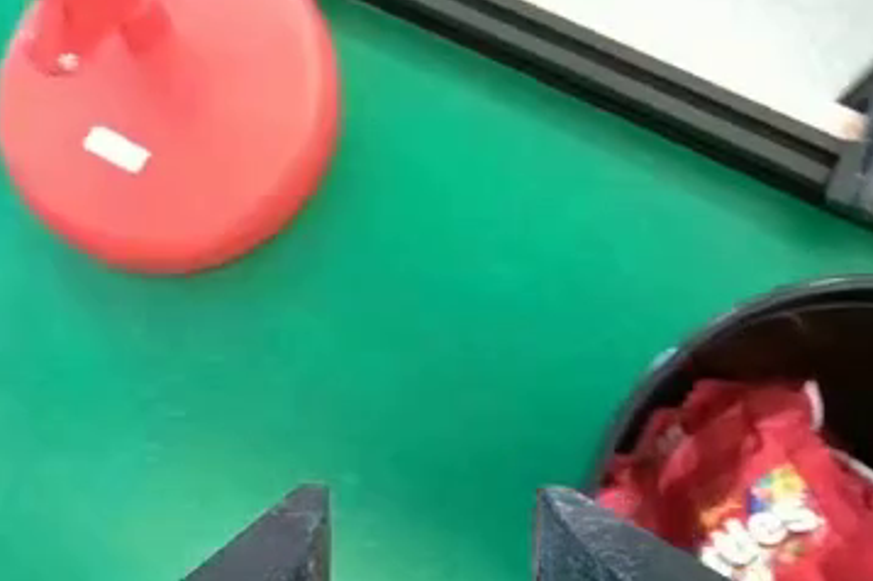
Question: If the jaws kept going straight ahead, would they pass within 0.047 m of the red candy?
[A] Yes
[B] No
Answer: B

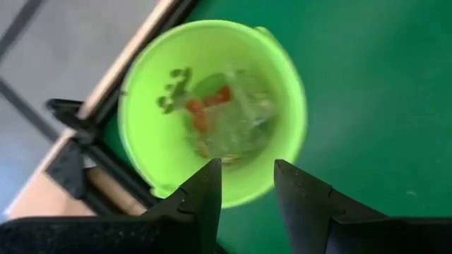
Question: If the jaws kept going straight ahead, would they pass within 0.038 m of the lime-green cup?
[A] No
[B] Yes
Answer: A

